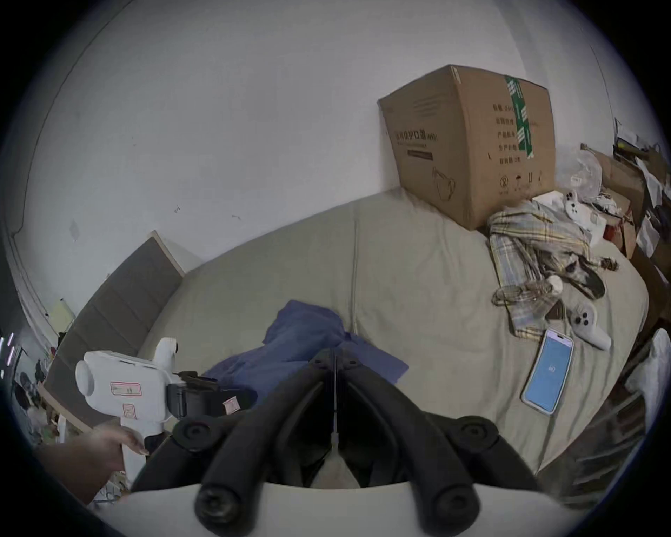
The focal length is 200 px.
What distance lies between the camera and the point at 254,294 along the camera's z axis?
24.41 inches

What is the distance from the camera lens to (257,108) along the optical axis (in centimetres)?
71.5

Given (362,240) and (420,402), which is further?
(362,240)

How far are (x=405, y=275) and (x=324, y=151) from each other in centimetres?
77.0

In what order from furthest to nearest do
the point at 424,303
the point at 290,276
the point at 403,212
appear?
1. the point at 403,212
2. the point at 290,276
3. the point at 424,303

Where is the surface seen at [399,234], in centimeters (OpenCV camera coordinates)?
(21.1, -11.2, 62.9)

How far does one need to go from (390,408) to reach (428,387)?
0.277m

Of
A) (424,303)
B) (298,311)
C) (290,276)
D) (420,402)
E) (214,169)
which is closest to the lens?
(420,402)

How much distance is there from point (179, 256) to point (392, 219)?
1320mm

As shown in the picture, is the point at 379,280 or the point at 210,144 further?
the point at 210,144

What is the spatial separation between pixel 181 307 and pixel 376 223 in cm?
95.1

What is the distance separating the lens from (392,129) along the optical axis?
0.800 metres

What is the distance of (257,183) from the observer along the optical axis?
93.1cm

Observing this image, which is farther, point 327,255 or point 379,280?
point 327,255

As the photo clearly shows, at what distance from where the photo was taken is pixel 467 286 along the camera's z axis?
1.246ft

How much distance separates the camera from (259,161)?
870 millimetres

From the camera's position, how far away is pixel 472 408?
20.2cm

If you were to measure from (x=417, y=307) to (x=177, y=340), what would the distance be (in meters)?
0.795

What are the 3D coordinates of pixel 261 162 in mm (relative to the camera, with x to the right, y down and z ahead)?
(-372, -536, 876)

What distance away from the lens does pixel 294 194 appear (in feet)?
3.260

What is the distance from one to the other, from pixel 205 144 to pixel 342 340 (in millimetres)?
1113

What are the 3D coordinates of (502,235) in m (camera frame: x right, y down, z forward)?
(0.444, -0.088, 0.403)

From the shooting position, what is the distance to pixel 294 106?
742 mm
